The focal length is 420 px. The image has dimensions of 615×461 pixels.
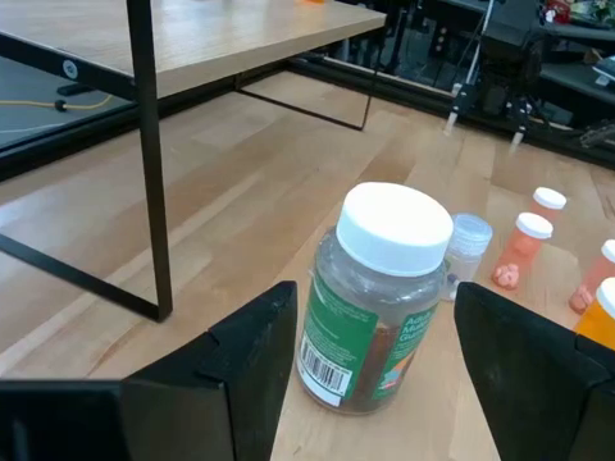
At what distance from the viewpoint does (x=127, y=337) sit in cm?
24.2

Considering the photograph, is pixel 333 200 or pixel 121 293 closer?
pixel 121 293

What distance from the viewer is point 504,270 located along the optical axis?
0.323 meters

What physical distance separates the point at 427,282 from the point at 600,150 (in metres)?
0.577

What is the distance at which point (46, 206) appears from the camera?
32.6 centimetres

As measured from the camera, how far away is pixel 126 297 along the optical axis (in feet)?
0.867

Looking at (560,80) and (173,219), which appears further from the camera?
(560,80)

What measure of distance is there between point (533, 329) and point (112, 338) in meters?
0.229

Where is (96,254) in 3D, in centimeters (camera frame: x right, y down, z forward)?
(-14.3, 1.6, 29.2)

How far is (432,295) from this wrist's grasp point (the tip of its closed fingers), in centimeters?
8.6

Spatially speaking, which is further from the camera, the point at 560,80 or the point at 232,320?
the point at 560,80

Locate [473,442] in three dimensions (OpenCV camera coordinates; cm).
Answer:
(9.0, 11.5, 21.6)

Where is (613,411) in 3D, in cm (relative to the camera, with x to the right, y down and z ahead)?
(3.9, 2.3, 4.9)

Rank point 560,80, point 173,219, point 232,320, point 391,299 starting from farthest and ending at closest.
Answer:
point 560,80
point 173,219
point 391,299
point 232,320

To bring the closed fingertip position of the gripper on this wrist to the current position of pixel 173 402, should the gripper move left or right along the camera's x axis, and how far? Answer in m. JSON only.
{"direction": "left", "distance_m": 0.033}

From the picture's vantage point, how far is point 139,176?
0.378 m

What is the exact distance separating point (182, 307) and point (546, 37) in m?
0.624

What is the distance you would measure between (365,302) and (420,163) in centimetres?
35.3

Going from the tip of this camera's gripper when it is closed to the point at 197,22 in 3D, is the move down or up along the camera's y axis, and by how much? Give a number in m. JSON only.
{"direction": "up", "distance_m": 0.154}

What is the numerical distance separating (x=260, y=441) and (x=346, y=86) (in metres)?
0.663

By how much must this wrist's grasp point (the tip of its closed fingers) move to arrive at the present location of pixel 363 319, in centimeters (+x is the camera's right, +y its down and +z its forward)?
(0.7, 1.9, 7.3)

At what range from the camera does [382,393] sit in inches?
8.37

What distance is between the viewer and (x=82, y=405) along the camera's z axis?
0.119 feet

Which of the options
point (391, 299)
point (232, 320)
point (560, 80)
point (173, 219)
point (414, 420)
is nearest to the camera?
point (232, 320)

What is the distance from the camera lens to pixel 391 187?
19.6 centimetres

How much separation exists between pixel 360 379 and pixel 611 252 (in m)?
0.220

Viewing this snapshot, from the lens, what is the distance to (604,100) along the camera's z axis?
2.214 ft
